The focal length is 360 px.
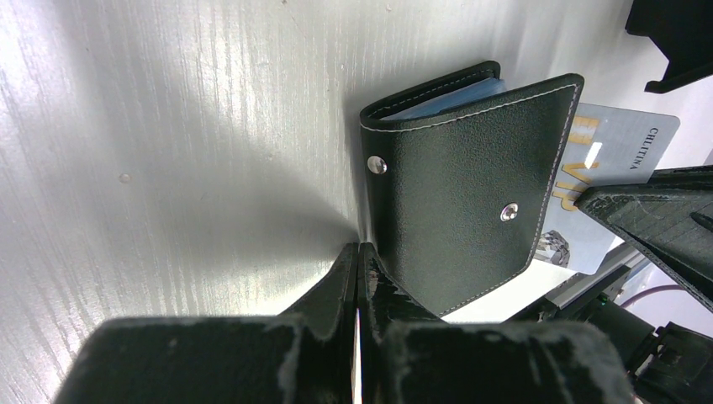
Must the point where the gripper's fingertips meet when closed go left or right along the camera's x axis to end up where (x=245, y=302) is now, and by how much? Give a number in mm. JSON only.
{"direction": "left", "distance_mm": 40}

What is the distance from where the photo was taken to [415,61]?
125mm

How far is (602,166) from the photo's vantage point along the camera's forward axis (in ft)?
0.47

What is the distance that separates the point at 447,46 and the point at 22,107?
0.12 m

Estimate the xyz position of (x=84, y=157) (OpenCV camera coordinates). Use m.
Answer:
(-0.063, -0.010, 0.082)

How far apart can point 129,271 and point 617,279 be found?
1.720 feet

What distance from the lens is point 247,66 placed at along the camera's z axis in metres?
0.09

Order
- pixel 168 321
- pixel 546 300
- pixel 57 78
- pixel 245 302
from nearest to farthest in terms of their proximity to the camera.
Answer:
1. pixel 168 321
2. pixel 57 78
3. pixel 245 302
4. pixel 546 300

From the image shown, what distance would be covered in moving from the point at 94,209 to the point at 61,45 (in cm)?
3.8

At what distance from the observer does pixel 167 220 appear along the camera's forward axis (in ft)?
0.33

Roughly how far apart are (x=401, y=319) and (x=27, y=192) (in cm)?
8.6

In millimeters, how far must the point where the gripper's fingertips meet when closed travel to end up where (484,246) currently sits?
54

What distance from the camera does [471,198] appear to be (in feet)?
0.44

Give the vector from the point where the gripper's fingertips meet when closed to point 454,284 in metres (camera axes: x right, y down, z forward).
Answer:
(0.042, 0.017, 0.010)

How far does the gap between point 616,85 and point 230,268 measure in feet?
0.80

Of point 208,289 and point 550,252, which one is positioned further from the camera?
point 550,252

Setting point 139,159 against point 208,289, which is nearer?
point 139,159

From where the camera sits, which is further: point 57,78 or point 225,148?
point 225,148

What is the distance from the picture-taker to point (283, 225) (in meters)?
0.12

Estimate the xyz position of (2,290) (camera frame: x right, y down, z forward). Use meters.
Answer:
(-0.085, 0.021, 0.085)

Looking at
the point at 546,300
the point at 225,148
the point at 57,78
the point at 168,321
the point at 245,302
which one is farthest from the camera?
the point at 546,300

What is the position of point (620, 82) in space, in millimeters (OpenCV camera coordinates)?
(159, -75, 222)

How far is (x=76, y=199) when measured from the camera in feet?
0.28

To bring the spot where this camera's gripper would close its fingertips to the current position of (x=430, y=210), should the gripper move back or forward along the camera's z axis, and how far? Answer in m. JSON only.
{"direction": "back", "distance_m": 0.019}

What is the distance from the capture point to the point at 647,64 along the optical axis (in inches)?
9.22

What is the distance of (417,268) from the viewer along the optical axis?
144 millimetres

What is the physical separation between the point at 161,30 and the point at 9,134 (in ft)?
0.12
